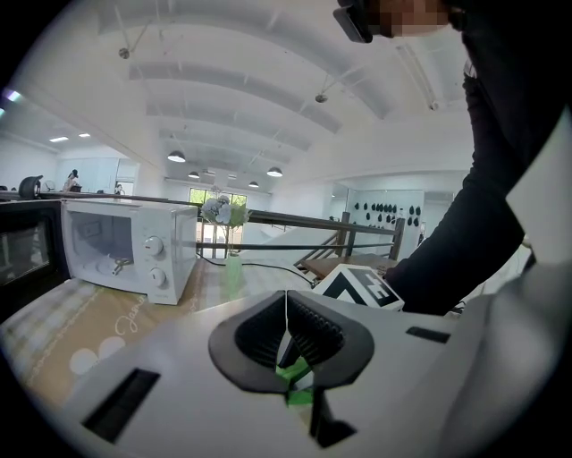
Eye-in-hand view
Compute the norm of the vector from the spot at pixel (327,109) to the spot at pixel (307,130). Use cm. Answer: 97 cm
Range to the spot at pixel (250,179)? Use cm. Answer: 613 cm
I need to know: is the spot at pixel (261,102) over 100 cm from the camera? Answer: yes
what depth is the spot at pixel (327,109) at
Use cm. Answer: 253 cm
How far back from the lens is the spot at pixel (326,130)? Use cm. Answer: 327 cm
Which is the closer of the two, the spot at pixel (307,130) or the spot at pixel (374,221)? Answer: the spot at pixel (307,130)
